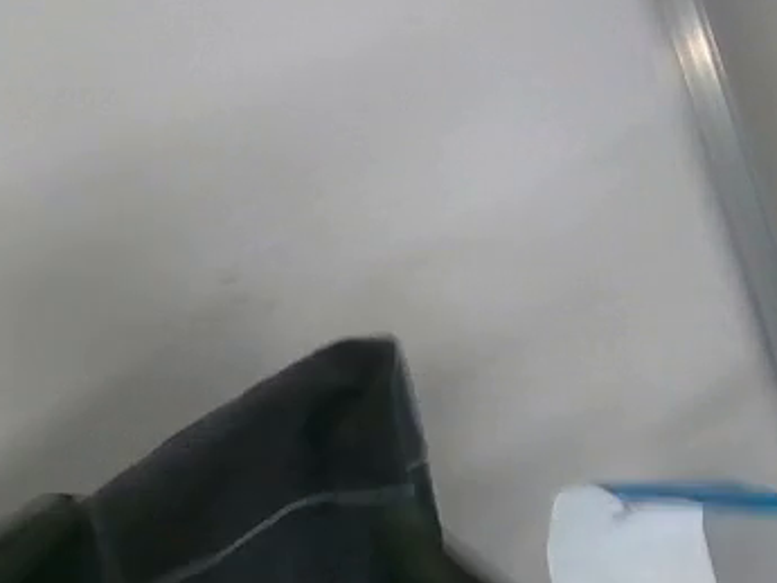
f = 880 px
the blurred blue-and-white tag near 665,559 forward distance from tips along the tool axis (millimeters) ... 171
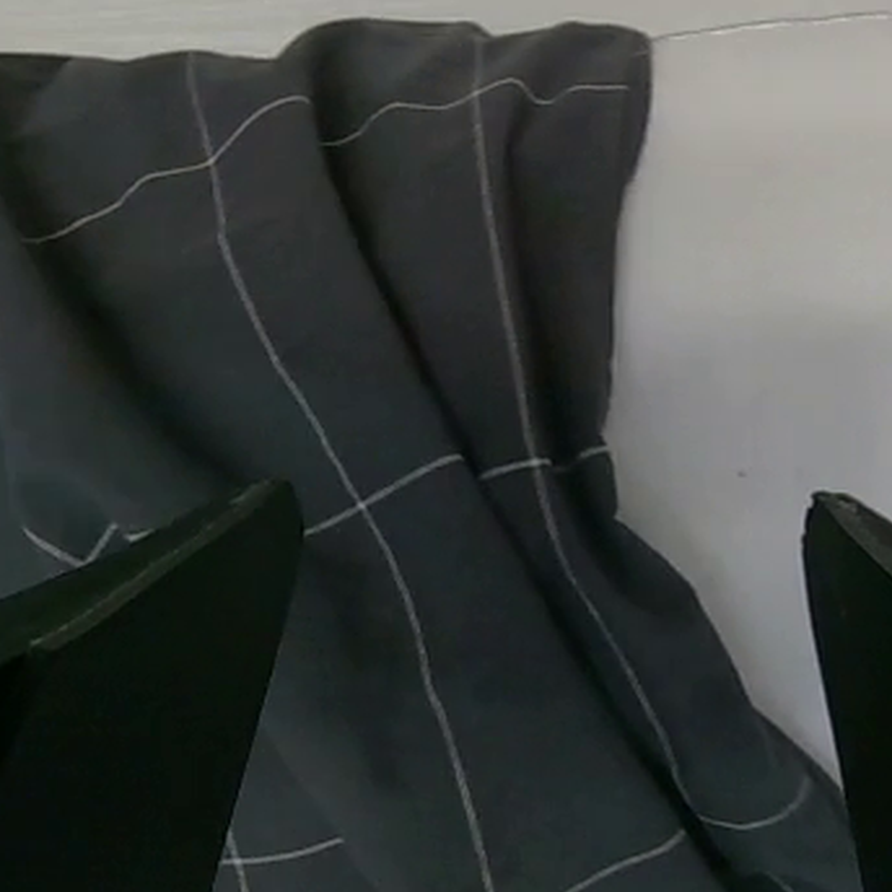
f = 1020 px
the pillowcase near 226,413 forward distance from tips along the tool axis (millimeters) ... 58
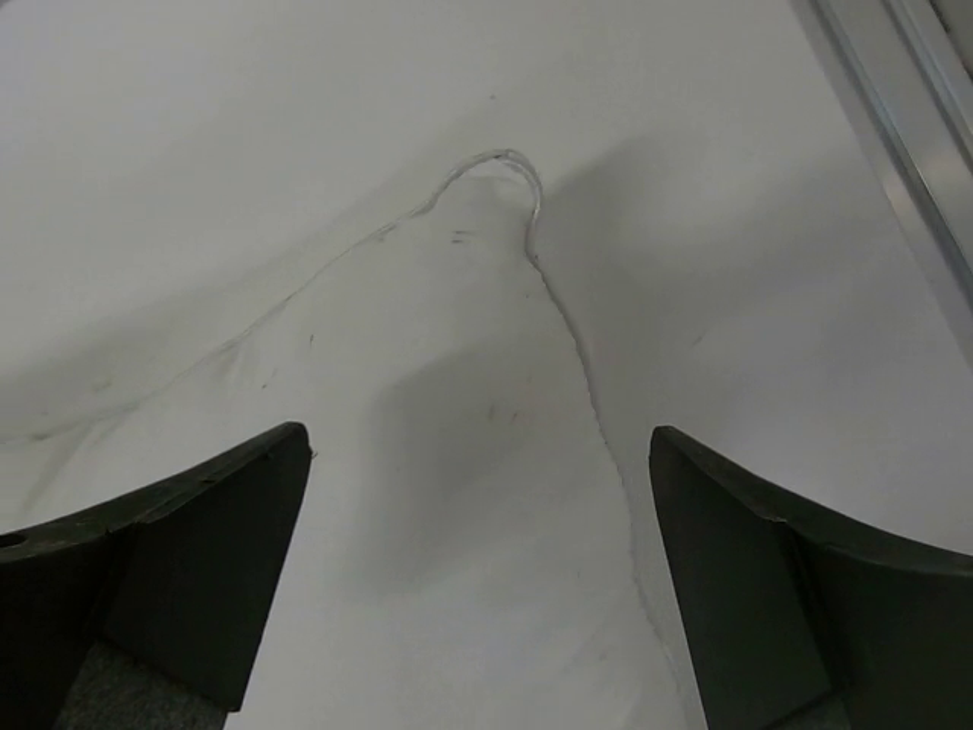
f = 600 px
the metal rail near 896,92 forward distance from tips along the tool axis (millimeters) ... 211
